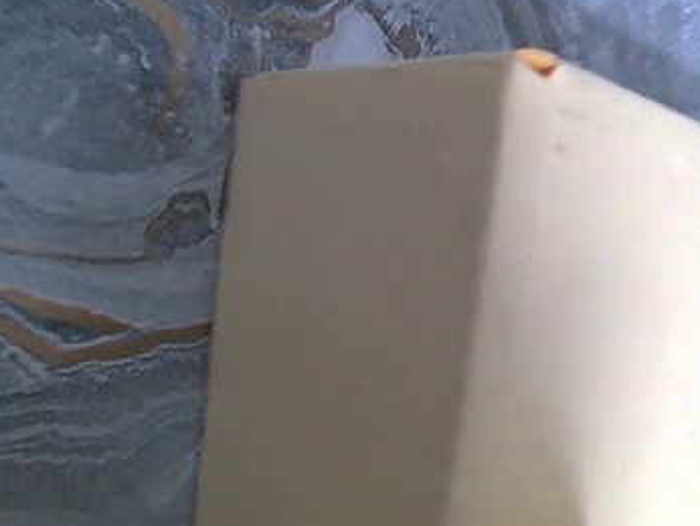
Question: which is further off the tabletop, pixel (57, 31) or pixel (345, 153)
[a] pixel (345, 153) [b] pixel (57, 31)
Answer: a

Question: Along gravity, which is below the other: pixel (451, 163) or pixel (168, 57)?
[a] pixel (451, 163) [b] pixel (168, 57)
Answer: b

